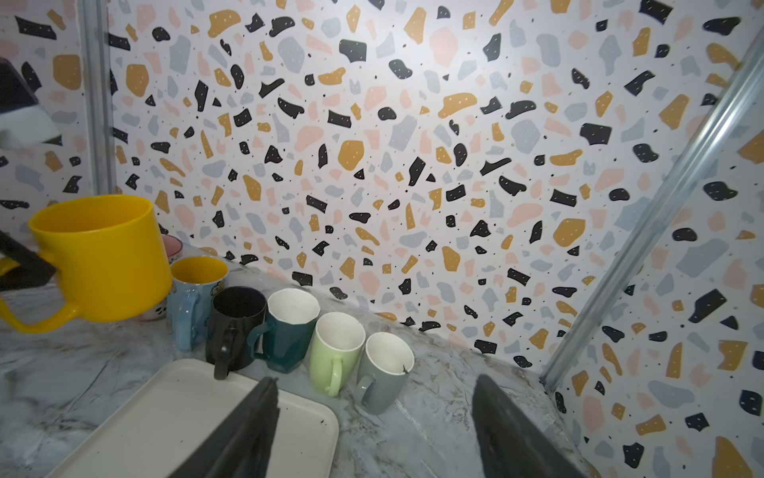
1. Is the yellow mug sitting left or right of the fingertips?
Left.
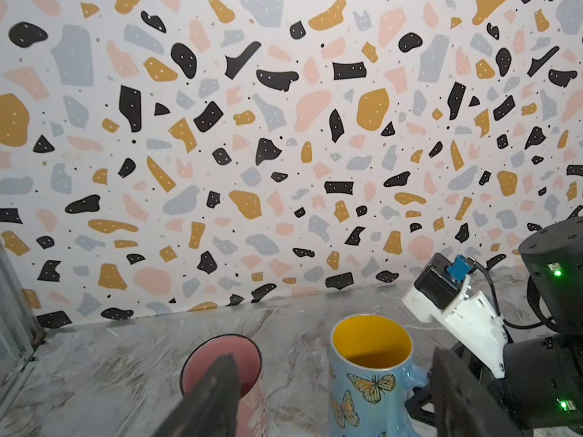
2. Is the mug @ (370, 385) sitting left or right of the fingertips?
Right.
